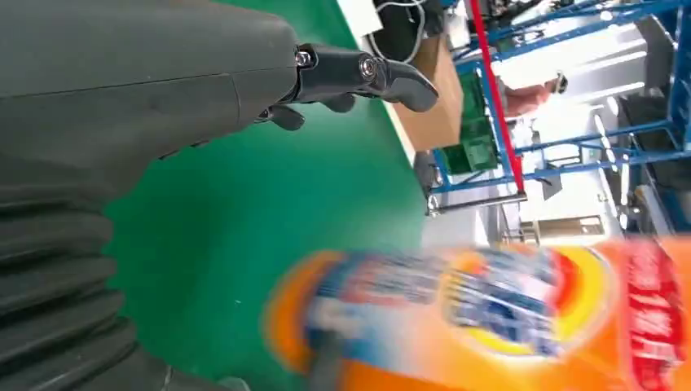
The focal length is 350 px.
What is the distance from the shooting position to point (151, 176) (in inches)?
12.50

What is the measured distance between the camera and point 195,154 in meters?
0.361

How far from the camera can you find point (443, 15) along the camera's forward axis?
0.752 meters

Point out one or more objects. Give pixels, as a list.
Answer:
- bottle (505, 318)

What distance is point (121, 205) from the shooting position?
0.290 m

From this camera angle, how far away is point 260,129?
0.449 meters

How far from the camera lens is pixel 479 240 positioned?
5.531 feet

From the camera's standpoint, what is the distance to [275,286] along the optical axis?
435 millimetres
